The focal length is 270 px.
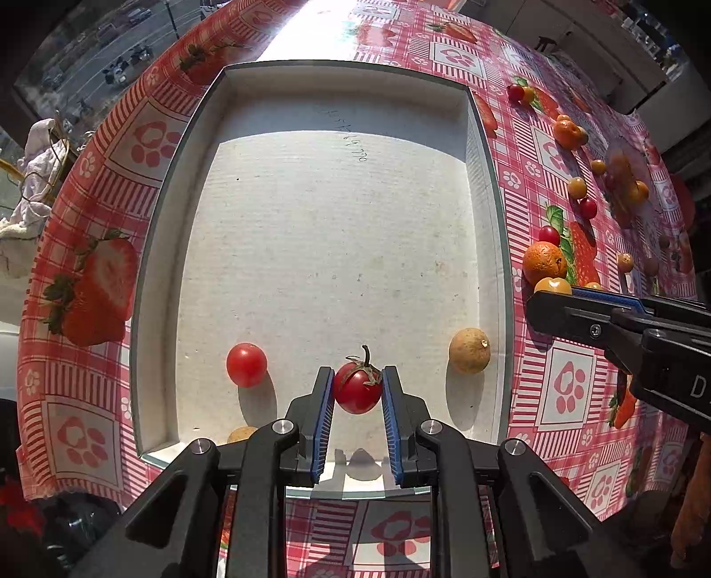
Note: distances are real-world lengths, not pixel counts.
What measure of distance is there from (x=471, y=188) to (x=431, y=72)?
16.6 centimetres

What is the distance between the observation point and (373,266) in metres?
0.162

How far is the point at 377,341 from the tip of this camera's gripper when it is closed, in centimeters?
3.1

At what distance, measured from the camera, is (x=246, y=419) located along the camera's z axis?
141 millimetres

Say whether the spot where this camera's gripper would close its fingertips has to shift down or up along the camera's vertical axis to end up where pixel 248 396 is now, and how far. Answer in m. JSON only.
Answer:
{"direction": "down", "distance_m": 0.019}

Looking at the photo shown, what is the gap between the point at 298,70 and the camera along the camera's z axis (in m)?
0.156

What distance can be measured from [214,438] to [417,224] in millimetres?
186

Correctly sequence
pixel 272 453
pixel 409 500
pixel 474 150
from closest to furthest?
pixel 272 453, pixel 409 500, pixel 474 150

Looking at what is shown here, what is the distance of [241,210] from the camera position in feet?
0.517

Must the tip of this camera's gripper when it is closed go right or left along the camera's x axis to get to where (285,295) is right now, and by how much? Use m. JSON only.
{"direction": "left", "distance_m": 0.041}

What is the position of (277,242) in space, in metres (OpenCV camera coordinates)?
(-0.049, -0.037, 0.157)

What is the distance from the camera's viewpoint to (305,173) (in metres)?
0.166

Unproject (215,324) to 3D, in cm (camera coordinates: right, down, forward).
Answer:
(-8.4, 1.2, 14.6)

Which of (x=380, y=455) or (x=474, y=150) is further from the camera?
(x=474, y=150)

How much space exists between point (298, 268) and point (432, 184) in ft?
0.361

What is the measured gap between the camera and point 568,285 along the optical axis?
10.5 centimetres

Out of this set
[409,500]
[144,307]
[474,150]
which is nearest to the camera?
[144,307]

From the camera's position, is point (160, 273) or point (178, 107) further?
point (178, 107)

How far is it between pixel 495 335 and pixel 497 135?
0.196m

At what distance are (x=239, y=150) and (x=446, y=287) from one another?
6.89 inches

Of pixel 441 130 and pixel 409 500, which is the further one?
pixel 441 130

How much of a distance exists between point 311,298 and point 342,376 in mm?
58

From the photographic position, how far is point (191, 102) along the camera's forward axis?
0.159 meters

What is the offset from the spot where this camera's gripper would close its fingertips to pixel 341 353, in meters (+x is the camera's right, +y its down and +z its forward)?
(-0.009, -0.007, 0.022)

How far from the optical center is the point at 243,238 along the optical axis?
15.5 cm

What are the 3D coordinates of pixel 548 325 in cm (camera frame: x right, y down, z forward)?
(8.8, 1.0, 10.5)

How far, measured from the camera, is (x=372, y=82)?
0.170m
